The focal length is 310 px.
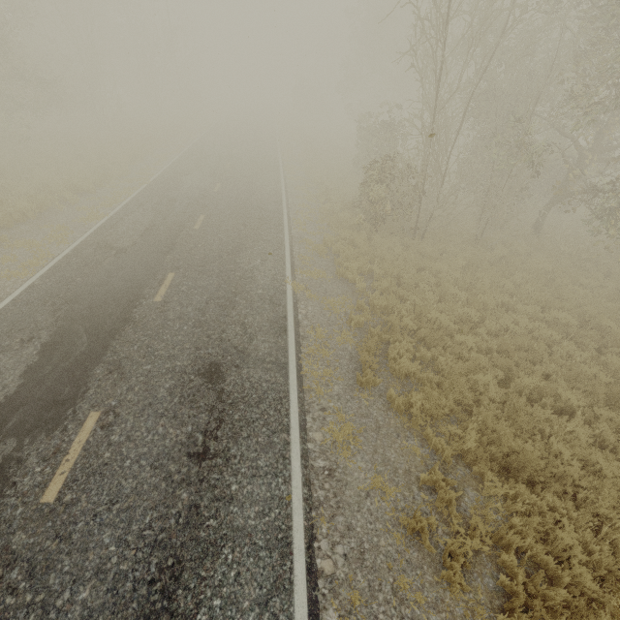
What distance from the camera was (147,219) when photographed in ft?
41.5

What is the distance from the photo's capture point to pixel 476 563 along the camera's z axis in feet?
15.4

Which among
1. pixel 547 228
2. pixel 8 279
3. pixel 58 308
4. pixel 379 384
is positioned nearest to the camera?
pixel 379 384

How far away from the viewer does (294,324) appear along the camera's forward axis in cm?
855

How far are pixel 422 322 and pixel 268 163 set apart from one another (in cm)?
1896

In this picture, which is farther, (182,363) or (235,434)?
(182,363)

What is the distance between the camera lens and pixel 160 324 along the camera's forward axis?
771 cm

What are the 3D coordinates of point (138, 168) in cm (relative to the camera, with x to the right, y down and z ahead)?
(-1057, -873, 1906)

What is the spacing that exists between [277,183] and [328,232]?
698 centimetres

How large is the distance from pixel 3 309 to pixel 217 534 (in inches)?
305

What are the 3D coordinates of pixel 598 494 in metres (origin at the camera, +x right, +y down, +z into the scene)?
(5.18, 3.32, 5.57)

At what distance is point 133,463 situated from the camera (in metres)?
5.02

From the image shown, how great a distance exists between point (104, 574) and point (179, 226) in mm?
11118

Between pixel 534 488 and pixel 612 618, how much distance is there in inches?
67.4

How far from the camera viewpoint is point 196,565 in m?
4.13

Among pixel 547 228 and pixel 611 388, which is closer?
pixel 611 388

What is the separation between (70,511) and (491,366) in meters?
8.99

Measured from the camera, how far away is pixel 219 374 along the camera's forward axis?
6.71m

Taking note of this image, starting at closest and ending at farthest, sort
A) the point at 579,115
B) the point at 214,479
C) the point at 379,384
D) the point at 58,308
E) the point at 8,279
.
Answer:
1. the point at 214,479
2. the point at 379,384
3. the point at 58,308
4. the point at 8,279
5. the point at 579,115

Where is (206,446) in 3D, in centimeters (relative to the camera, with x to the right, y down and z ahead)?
(-181, 238, 543)

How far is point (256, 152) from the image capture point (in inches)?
1000

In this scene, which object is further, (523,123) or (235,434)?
(523,123)
